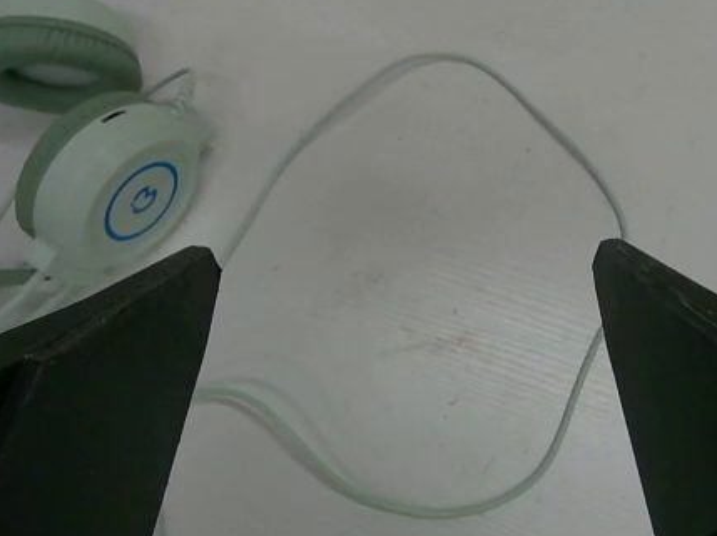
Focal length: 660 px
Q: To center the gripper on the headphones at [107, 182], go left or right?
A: Left
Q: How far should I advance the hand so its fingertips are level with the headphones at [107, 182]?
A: 13.0 cm
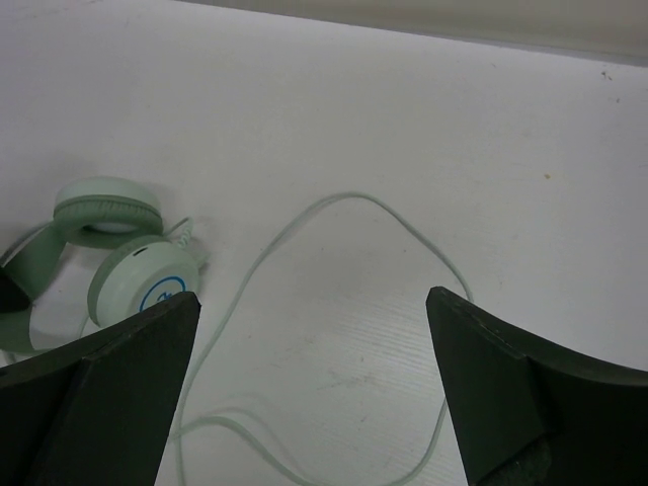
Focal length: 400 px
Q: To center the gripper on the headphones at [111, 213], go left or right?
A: Left
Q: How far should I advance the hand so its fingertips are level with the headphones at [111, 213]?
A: 18.2 cm
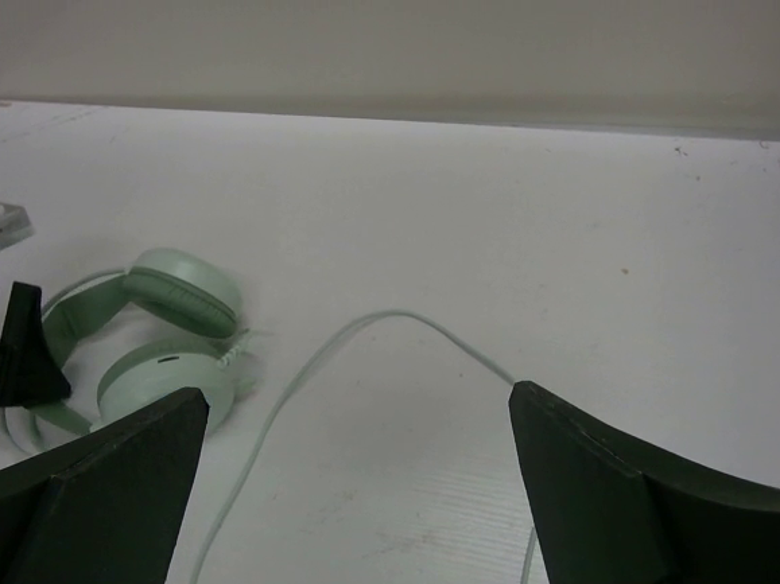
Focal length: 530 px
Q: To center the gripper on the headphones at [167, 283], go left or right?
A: Left
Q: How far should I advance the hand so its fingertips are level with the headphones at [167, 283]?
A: 21.7 cm
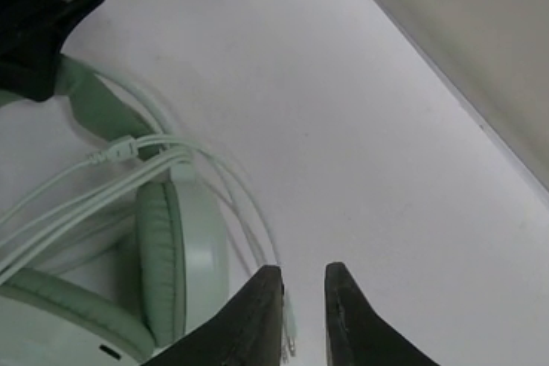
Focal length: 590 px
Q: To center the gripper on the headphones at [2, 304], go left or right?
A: Left
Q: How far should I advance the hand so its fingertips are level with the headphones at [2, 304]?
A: 7.2 cm
